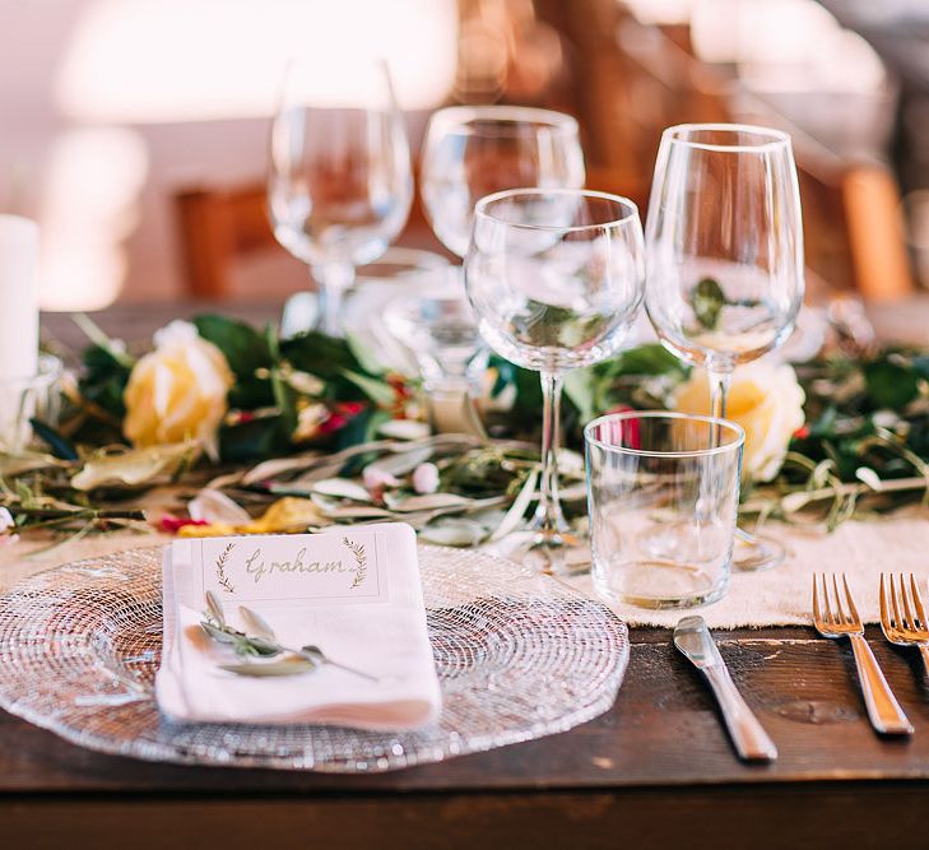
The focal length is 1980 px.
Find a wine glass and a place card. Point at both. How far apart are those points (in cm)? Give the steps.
Wine glass: pixel (725, 258), depth ≈ 99.8 cm
Place card: pixel (287, 569), depth ≈ 91.2 cm
Difference in the image plane ≈ 26.1 cm
Depth difference = 99.8 - 91.2 = 8.6 cm
Total distance = √(difference in the image plane² + depth difference²) = √(26.1² + 8.6²) = 27.5 cm
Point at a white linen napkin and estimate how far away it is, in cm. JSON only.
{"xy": [301, 612], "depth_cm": 88.5}
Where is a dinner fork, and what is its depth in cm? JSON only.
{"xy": [863, 656], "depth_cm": 89.1}
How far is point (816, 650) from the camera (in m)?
0.910
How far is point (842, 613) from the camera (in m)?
0.939
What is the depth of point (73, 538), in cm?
103.2
